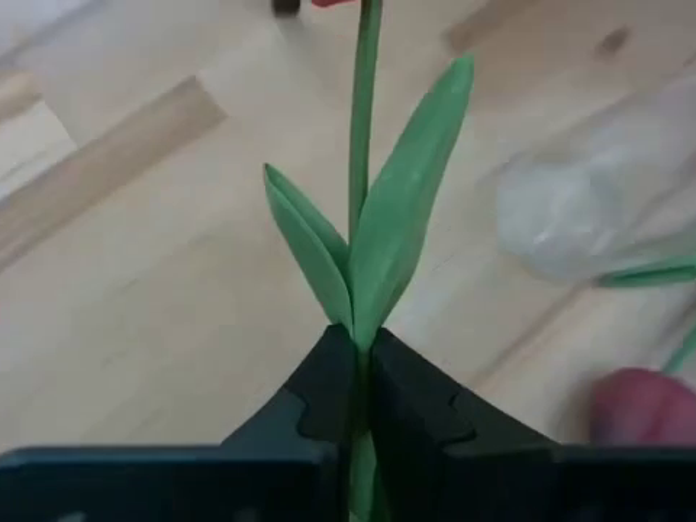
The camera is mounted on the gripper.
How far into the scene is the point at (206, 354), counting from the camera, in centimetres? 20.3 centimetres
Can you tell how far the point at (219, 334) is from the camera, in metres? 0.206 metres
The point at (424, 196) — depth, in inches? 4.6 inches
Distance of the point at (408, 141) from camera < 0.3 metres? Yes
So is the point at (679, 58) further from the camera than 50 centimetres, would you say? No
